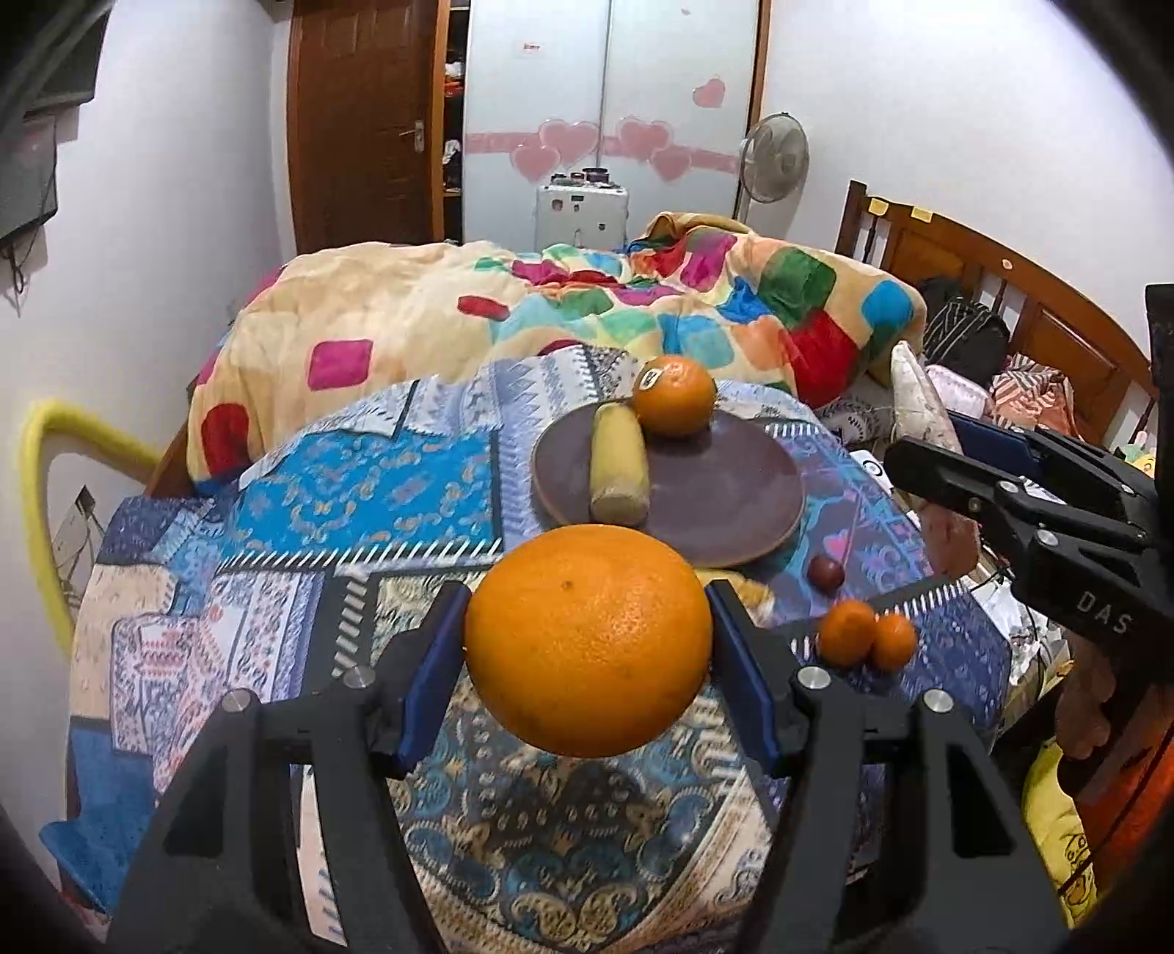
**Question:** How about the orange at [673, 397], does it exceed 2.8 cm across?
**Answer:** yes

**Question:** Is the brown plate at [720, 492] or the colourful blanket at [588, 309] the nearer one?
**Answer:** the brown plate

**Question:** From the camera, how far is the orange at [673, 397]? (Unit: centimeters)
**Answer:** 33.4 cm

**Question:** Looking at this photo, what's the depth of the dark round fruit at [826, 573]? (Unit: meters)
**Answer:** 0.249 m

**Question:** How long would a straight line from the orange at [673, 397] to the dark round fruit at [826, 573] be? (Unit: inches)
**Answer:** 6.7 in

